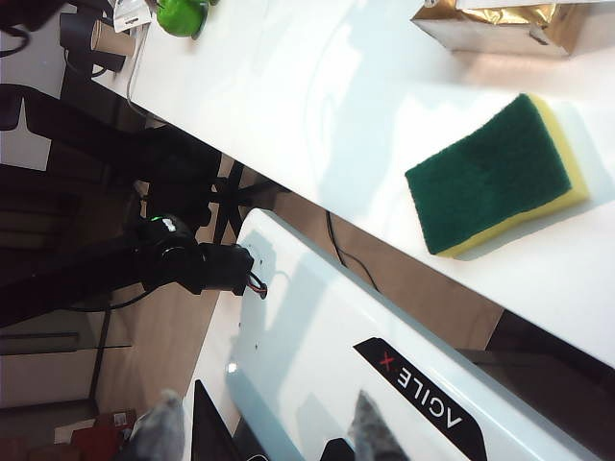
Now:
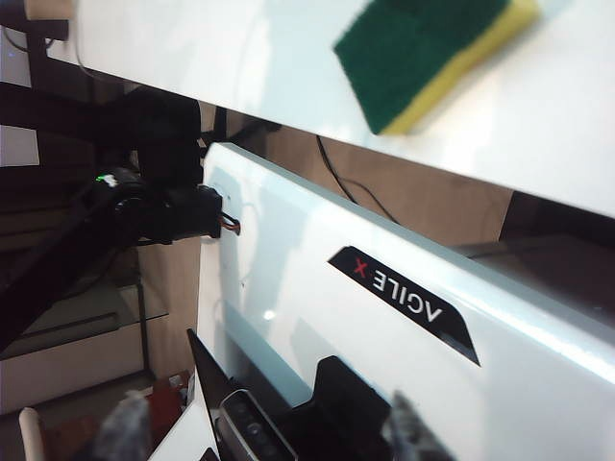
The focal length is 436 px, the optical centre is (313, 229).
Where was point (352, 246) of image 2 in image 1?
[381, 338]
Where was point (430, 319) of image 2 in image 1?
[449, 425]
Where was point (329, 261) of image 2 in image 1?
[354, 347]
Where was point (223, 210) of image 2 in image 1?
[252, 271]
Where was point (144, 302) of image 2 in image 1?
[108, 328]
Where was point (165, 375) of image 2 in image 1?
[110, 409]
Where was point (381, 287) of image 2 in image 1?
[404, 384]
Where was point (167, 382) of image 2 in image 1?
[111, 418]
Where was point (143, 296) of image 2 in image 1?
[109, 322]
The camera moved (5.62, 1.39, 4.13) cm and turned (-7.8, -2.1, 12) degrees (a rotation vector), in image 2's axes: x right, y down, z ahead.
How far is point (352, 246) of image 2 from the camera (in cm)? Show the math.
Same point in image 1: (381, 338)
Lens distortion: small
Without the rotation = (381, 338) rotated by (7.8, 2.1, -12) degrees = (410, 260)
Shift in x = 410 − 352 = 58 px
Pixels from centre = 410 − 313 = 97 px
Depth = (focal length × move right − pixels from centre × move ahead) / shift = (436 × 5.62 − 97 × 4.13) / 58 = (2450.32 − 400.61) / 58 = 2049.71 / 58 = 35.3 cm
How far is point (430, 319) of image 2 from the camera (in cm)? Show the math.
Same point in image 1: (449, 425)
Lens distortion: small
Without the rotation = (449, 425) rotated by (7.8, 2.1, -12) degrees = (491, 327)
Shift in x = 491 − 430 = 61 px
Pixels from centre = 491 − 313 = 178 px
Depth = (focal length × move right − pixels from centre × move ahead) / shift = (436 × 5.62 − 178 × 4.13) / 61 = (2450.32 − 735.14) / 61 = 1715.18 / 61 = 28.1 cm
